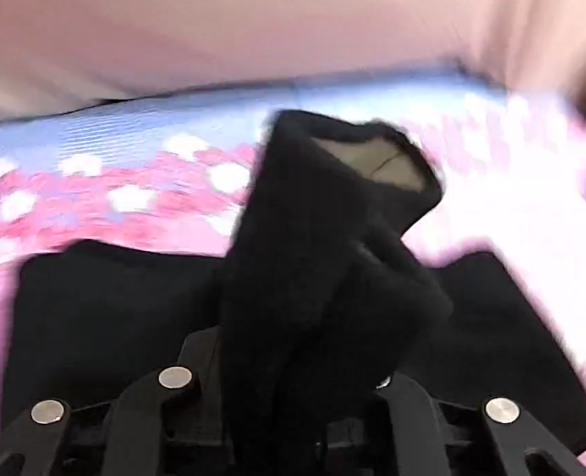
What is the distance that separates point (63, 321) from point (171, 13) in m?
0.256

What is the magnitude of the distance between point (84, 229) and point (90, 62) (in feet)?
0.553

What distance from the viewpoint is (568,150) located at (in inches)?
19.85

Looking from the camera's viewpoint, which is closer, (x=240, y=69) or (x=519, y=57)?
(x=240, y=69)

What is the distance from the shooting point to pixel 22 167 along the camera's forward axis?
0.325 meters

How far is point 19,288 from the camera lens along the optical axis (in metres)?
0.232

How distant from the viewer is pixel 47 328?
217 mm

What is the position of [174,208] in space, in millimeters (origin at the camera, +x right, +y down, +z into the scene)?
(-92, -22, 322)

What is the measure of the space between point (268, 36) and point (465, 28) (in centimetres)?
25.8

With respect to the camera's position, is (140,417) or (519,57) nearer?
(140,417)

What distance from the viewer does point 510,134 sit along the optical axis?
49.7cm

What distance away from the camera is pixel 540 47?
1.611 feet

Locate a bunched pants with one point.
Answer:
(333, 235)

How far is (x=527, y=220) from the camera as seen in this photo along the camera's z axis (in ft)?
1.224

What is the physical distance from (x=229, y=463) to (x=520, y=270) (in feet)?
1.040

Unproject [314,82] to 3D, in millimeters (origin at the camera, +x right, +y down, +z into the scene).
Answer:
(25, -175, 458)

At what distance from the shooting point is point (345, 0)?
0.351 metres

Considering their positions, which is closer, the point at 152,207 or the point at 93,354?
the point at 93,354
